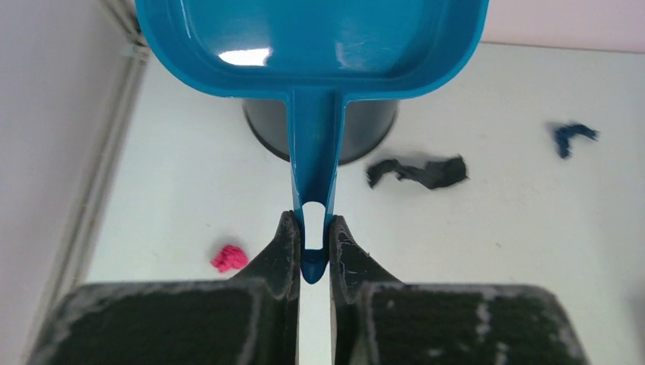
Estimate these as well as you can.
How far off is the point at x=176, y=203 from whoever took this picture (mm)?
445 mm.
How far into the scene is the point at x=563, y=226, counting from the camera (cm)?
44.6 cm.
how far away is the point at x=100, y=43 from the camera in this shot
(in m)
0.499 m.
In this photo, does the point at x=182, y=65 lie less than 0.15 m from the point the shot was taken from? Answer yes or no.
Yes.
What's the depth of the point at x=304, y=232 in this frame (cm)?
11.6 cm.
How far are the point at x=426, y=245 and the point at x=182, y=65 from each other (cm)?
39.0 cm.
